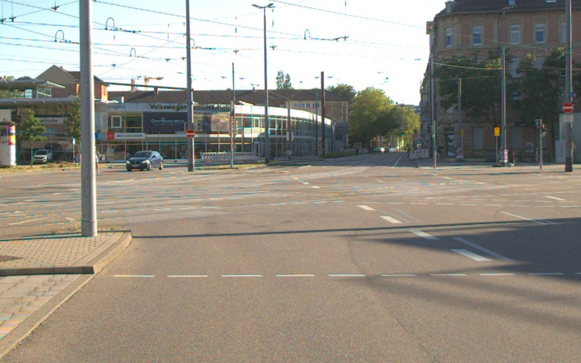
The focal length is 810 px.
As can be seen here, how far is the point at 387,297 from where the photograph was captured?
9115 millimetres

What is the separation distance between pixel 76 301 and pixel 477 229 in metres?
10.8

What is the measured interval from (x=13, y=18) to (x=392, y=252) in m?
16.4

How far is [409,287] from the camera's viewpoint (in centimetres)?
977

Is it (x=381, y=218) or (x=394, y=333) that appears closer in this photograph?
(x=394, y=333)

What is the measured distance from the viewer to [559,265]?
11968mm

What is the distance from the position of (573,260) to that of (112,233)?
24.4ft

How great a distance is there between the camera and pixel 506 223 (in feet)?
60.3

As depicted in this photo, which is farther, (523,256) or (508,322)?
(523,256)

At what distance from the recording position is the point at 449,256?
508 inches

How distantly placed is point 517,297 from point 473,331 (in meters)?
2.11

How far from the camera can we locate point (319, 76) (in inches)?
1934

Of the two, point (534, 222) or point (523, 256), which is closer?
point (523, 256)

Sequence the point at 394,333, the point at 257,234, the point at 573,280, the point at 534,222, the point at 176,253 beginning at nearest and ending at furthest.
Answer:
the point at 394,333 → the point at 573,280 → the point at 176,253 → the point at 257,234 → the point at 534,222

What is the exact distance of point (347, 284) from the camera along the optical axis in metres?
9.90

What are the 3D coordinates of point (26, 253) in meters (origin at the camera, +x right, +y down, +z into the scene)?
(-3.64, 0.96, 11.09)

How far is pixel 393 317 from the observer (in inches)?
310

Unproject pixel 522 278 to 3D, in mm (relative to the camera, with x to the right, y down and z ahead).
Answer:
(2996, 1186, 10831)

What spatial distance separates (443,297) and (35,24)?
1962cm

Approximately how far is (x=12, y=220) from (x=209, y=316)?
11515mm

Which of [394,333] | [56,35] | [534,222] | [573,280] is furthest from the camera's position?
[56,35]

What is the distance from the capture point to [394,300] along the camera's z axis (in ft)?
28.8

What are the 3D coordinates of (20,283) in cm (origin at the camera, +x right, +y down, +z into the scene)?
(-317, 114, 941)
